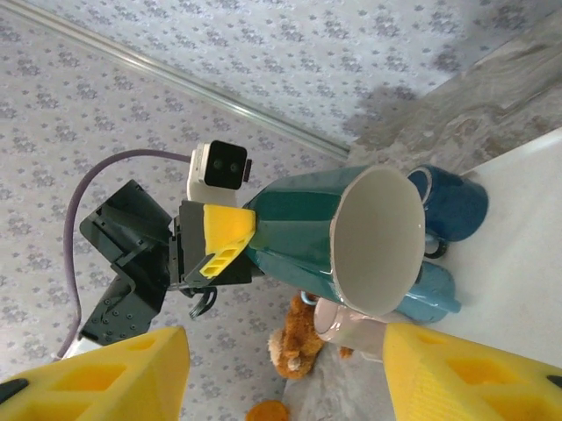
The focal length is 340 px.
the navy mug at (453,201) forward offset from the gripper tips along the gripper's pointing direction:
32.6 centimetres
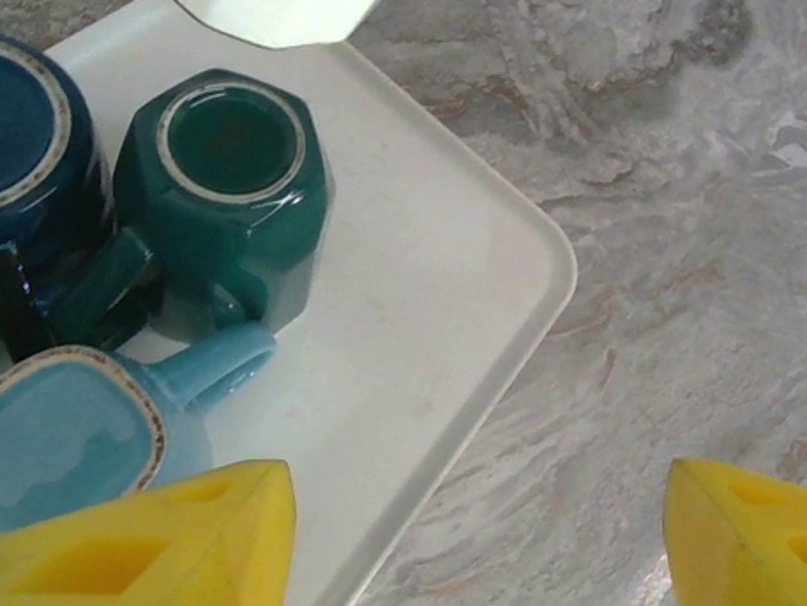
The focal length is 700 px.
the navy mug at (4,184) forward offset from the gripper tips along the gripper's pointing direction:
13.9 centimetres
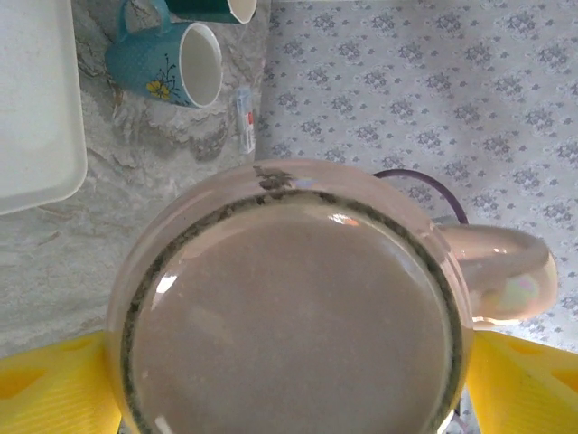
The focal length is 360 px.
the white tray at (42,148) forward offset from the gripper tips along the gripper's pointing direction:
24.7 centimetres
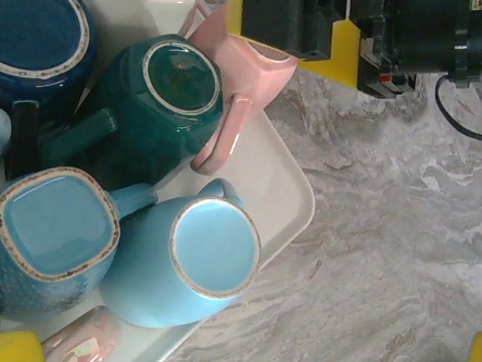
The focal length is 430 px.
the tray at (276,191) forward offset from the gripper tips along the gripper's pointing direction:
29.5 centimetres
